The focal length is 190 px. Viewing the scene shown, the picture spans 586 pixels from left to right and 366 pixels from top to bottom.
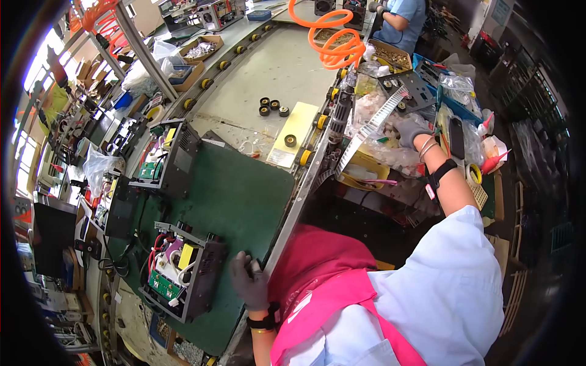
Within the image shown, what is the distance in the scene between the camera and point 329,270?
0.425m

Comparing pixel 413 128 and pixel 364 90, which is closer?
pixel 413 128

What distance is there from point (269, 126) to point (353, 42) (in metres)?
0.427

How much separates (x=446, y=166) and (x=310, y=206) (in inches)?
35.08

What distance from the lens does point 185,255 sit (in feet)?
1.032

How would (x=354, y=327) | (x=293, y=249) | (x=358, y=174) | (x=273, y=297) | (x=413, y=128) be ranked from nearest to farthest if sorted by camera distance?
(x=354, y=327) → (x=413, y=128) → (x=273, y=297) → (x=293, y=249) → (x=358, y=174)

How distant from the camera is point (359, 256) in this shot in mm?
471

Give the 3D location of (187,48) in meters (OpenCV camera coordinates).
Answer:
(-0.625, -0.762, 0.756)

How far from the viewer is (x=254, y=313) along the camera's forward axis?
32.8 centimetres

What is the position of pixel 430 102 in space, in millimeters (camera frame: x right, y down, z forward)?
(468, -266, 482)

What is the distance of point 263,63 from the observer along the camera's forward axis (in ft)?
2.581

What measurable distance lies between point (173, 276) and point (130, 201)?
321 mm

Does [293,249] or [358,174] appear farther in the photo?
[358,174]

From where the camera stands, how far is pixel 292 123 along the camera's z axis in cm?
63.4

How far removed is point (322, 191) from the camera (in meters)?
1.080

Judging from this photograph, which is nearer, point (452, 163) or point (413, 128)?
point (452, 163)

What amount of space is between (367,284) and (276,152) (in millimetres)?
462

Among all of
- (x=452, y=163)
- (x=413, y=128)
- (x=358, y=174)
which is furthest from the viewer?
(x=358, y=174)

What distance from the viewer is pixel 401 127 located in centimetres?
40.5

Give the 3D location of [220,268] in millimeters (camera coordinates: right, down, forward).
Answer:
(-181, 218, 396)

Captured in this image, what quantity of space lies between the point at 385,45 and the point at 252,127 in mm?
741

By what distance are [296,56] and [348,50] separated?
669 millimetres

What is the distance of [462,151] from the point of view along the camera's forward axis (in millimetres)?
455
